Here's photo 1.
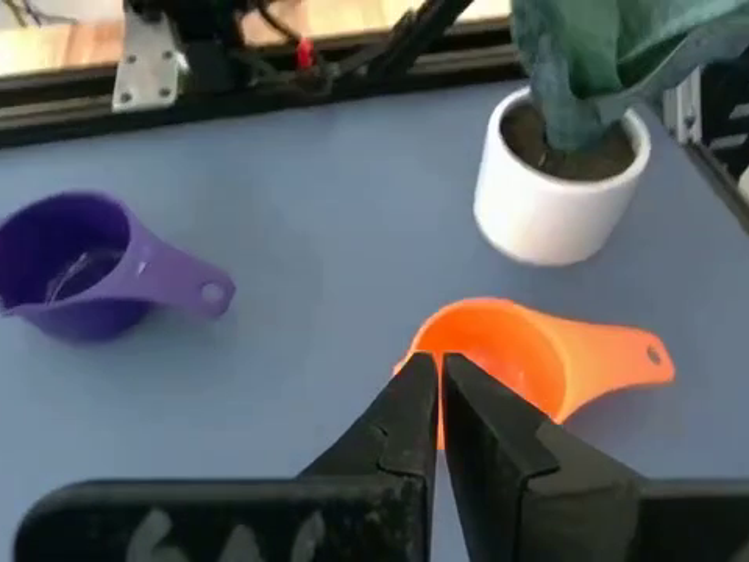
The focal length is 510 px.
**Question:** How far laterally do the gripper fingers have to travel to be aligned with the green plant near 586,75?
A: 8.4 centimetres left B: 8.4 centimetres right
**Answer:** B

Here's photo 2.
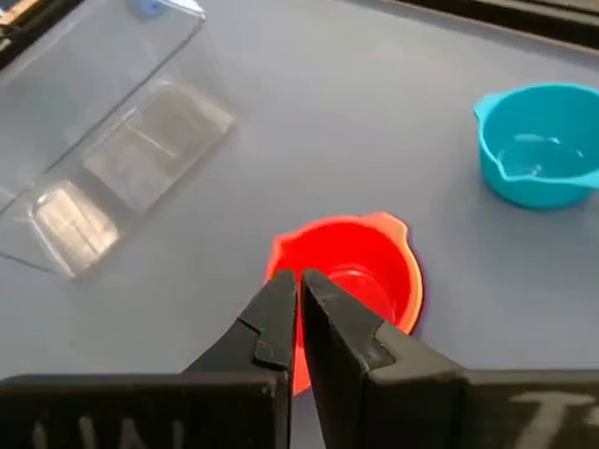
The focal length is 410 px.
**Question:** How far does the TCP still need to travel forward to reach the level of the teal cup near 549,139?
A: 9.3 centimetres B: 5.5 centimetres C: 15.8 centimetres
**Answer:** C

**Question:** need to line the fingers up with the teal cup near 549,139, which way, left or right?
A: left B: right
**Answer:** B

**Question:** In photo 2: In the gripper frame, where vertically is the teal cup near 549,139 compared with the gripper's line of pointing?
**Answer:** 1.6 centimetres up

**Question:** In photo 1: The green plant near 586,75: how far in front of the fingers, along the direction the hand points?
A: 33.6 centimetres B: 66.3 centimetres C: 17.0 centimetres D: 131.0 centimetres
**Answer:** C

